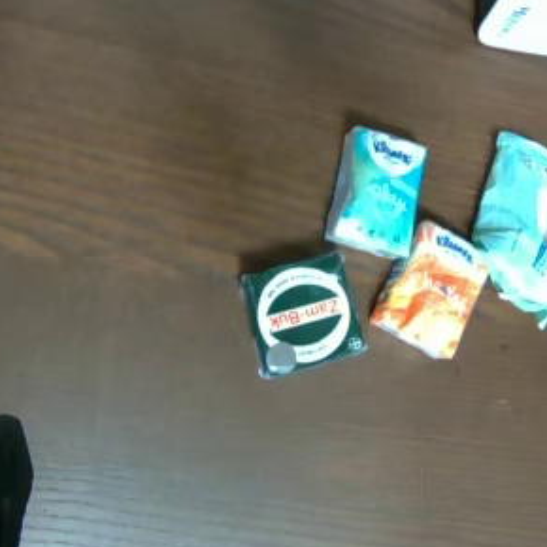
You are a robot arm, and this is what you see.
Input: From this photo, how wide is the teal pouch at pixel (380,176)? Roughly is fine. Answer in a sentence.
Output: A gripper closing on the teal pouch at pixel (380,176) needs an opening of about 52 millimetres.
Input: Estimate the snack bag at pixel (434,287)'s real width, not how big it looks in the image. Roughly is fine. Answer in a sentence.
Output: Measured across, the snack bag at pixel (434,287) comes to 54 millimetres.
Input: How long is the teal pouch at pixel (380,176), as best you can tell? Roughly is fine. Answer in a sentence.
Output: In the real world, the longest dimension of the teal pouch at pixel (380,176) is about 76 millimetres.
